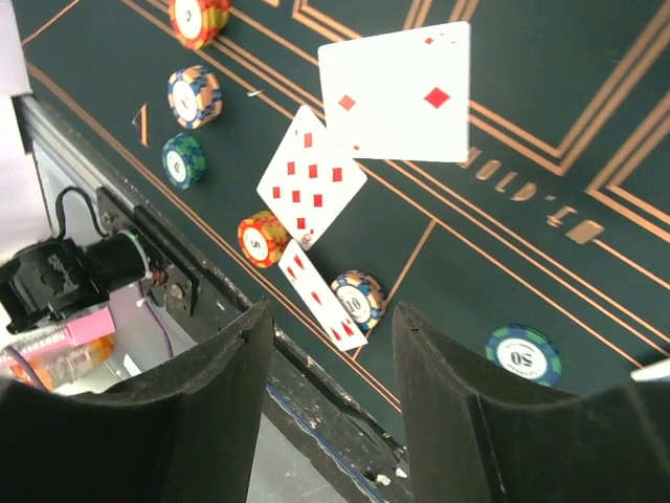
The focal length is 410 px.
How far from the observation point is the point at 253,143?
0.302m

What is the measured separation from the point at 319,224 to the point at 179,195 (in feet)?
0.602

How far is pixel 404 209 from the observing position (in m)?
0.242

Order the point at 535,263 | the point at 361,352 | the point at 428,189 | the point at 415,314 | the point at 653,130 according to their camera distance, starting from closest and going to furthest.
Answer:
the point at 415,314, the point at 653,130, the point at 535,263, the point at 428,189, the point at 361,352

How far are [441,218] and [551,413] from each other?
19.2 cm

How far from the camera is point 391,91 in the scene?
8.52 inches

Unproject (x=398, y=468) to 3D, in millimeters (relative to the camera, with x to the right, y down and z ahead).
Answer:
(56, 191, 365)

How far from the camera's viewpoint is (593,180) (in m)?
0.174

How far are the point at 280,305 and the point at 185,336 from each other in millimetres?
242

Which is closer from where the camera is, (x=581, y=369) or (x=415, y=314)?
(x=415, y=314)

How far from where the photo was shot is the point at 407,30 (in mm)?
198

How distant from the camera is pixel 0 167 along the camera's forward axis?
0.630 metres

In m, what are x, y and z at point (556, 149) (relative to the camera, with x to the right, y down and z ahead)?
(0.097, -0.047, 0.178)

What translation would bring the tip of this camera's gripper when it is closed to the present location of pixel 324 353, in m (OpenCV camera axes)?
(-0.008, 0.064, 0.204)

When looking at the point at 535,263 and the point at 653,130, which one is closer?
the point at 653,130

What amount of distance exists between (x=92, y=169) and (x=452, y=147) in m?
0.488

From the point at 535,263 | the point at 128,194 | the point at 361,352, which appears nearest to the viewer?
the point at 535,263

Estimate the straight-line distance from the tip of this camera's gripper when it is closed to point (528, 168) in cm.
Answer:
11.6

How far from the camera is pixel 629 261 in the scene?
0.583 ft

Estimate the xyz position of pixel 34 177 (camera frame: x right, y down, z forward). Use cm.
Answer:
(-50.5, -13.1, 68.0)

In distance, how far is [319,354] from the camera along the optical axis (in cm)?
35.8

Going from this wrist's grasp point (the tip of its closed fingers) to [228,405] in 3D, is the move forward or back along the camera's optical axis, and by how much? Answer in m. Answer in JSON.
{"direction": "back", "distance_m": 0.059}

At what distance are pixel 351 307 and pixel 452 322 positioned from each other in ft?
0.224

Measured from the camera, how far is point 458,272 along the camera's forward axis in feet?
0.774

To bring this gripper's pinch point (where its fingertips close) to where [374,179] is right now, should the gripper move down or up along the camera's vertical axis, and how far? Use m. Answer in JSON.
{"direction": "up", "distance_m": 0.065}

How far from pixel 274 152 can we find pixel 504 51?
0.165 m

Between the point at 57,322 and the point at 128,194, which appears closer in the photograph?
the point at 57,322
